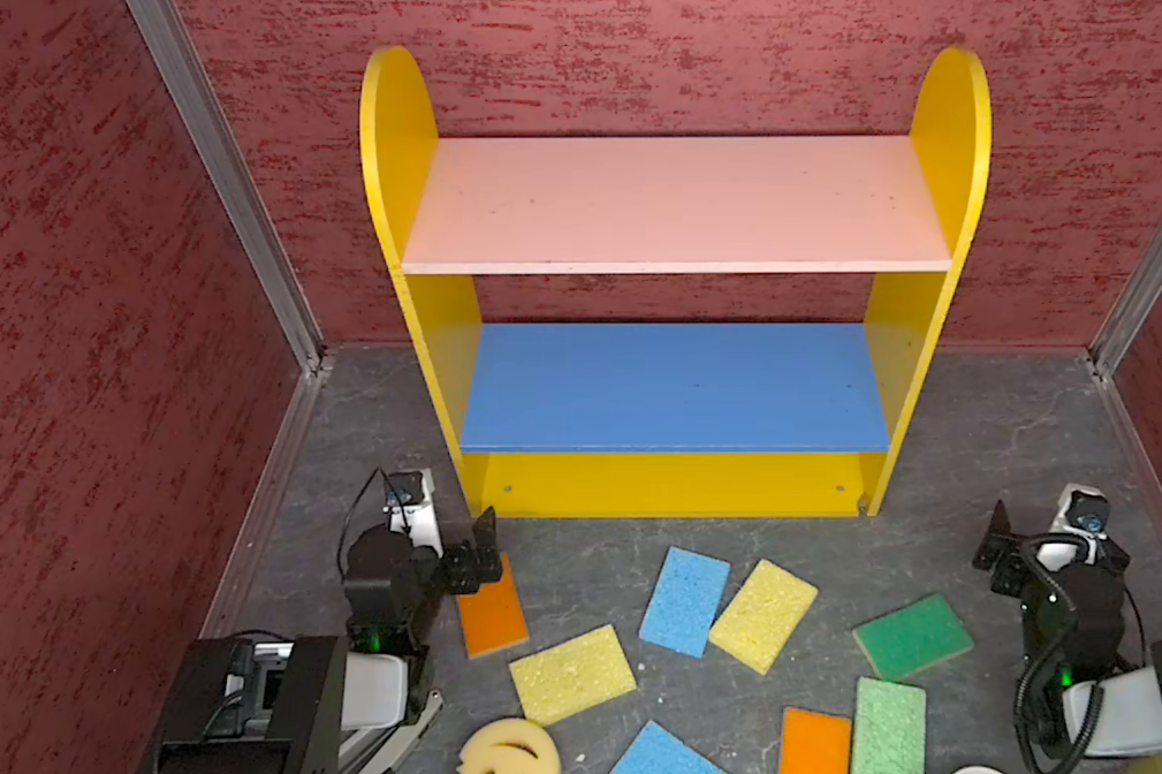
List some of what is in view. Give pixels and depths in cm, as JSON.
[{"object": "yellow smiley face sponge", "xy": [514, 758], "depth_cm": 82.7}, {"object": "orange sponge", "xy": [813, 760], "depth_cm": 85.0}]
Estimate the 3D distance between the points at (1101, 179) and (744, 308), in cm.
48.7
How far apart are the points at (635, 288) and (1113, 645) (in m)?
0.746
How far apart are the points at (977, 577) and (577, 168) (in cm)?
66.0
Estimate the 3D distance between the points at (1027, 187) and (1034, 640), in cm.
59.0
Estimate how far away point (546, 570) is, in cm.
99.9
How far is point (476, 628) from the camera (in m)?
0.943
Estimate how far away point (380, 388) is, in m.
1.189
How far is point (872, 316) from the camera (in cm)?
106.3
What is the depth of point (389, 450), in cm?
111.2
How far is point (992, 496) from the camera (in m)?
1.081
